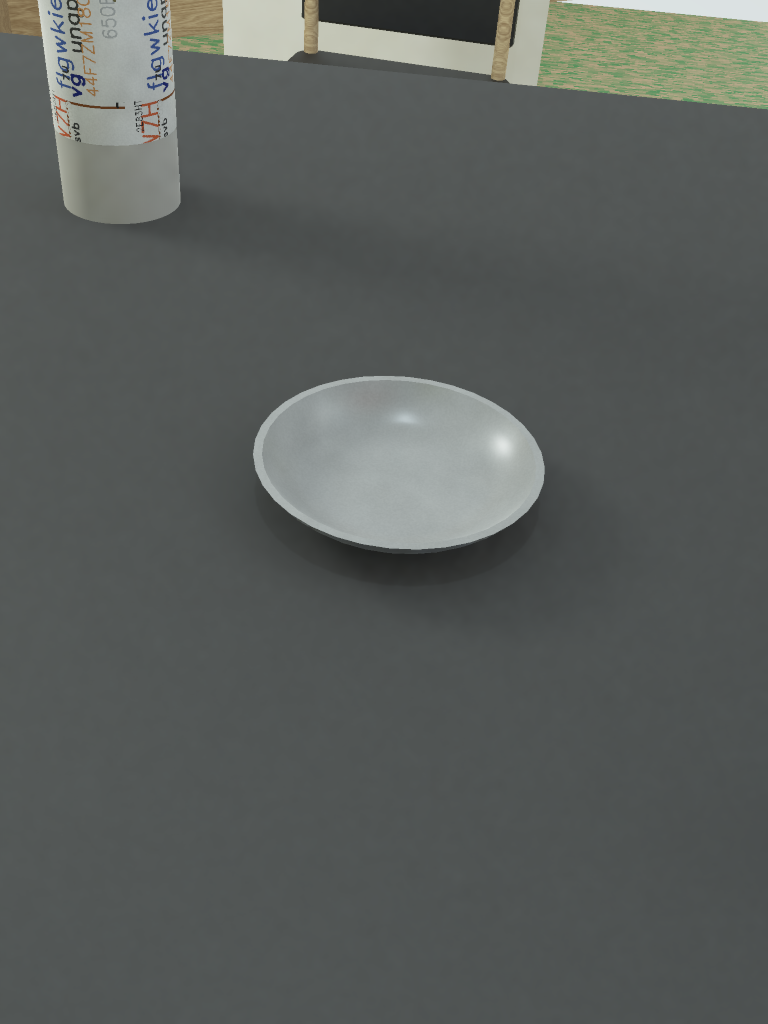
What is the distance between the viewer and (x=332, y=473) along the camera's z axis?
1.251 feet

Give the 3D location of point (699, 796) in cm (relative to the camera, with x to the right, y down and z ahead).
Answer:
(8.5, 7.7, 28.7)

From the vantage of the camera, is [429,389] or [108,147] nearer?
[429,389]

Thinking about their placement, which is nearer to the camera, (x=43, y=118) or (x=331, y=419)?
(x=331, y=419)

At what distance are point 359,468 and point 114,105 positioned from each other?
24.1cm

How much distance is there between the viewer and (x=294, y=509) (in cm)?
34.1

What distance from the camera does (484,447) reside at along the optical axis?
0.392m

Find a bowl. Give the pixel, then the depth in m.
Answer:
(398, 464), 0.388 m

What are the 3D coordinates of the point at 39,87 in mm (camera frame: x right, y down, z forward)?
(-222, -274, 686)

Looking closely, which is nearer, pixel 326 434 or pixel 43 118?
pixel 326 434

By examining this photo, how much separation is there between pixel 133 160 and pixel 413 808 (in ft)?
1.216

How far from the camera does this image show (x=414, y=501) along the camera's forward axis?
37.2cm

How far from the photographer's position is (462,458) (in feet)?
1.289

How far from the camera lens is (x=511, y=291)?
1.670ft

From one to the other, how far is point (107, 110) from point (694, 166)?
0.356 meters

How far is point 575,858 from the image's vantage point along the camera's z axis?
0.885ft

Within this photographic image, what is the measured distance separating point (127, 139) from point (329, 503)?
9.87 inches

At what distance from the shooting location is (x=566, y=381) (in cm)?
44.9
